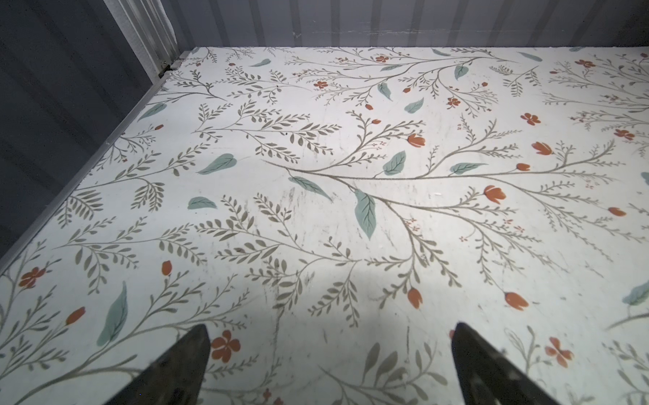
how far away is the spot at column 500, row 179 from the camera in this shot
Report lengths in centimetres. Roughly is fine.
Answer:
It's 19 centimeters away.
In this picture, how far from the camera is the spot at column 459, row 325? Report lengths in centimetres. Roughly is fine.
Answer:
It's 9 centimeters away.
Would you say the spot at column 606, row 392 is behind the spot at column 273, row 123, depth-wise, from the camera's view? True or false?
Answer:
false
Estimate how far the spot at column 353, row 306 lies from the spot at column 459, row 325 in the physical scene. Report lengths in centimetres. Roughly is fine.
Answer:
The distance is about 6 centimeters.
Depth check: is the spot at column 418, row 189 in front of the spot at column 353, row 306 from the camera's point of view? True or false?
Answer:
false
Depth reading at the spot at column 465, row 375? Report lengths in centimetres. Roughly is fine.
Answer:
The camera is 9 centimeters from the spot at column 465, row 375.
